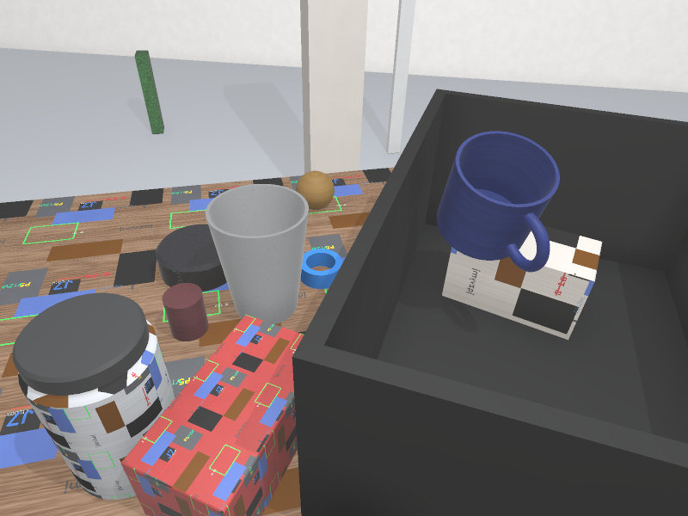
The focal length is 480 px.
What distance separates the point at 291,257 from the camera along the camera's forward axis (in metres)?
0.426

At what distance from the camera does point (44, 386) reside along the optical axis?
26.1 centimetres

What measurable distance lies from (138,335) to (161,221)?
1.170 feet

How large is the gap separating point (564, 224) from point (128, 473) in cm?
49.8

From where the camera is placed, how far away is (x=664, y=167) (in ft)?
1.606

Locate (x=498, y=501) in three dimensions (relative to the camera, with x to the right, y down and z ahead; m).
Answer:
(0.077, 0.121, 0.240)

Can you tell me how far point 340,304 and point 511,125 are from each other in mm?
356

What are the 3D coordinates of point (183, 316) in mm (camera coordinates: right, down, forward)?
(-144, 53, 435)

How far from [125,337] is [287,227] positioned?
0.220 meters

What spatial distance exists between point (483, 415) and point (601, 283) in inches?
15.72

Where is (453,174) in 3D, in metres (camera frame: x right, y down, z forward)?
(0.092, -0.071, 0.407)

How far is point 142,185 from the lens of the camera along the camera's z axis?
223.6 centimetres

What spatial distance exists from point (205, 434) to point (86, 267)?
0.322m

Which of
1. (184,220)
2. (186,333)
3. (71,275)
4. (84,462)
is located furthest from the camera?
(184,220)

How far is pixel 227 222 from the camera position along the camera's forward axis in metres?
0.459

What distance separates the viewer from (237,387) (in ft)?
1.096

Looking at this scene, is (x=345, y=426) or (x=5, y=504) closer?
(x=345, y=426)

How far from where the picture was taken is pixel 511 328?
47.5 centimetres

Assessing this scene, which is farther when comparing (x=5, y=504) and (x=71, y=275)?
(x=71, y=275)

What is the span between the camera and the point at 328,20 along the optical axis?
162.6cm

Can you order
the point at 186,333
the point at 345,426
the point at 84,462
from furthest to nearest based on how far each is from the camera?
the point at 186,333 → the point at 84,462 → the point at 345,426

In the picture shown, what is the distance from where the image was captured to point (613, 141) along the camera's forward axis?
49.0cm
